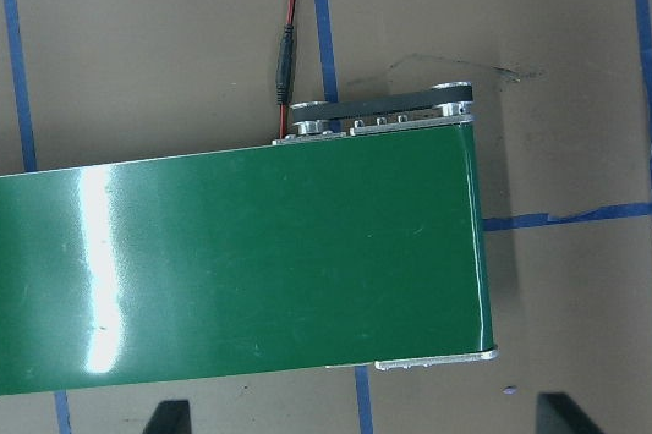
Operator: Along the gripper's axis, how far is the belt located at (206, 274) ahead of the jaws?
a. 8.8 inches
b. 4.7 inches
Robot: a
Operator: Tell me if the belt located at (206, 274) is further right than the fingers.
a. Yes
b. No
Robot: b
